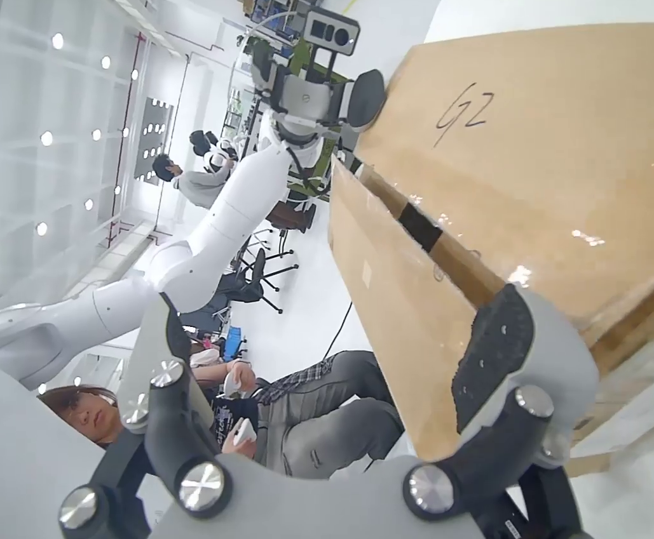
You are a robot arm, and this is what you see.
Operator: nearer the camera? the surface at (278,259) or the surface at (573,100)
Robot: the surface at (573,100)
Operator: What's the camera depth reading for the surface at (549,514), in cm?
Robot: approximately 5.9 centimetres
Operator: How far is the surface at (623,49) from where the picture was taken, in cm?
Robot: approximately 11.4 centimetres
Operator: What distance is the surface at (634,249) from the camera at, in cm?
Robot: approximately 8.5 centimetres
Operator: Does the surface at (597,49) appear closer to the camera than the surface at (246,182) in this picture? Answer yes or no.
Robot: yes
